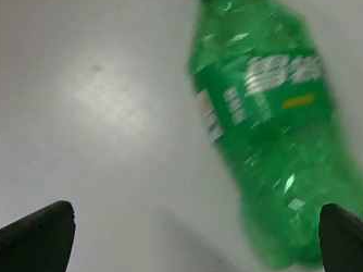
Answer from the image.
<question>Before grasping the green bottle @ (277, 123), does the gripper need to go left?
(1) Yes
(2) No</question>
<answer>2</answer>
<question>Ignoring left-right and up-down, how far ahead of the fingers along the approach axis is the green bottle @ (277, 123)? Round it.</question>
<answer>2 inches</answer>
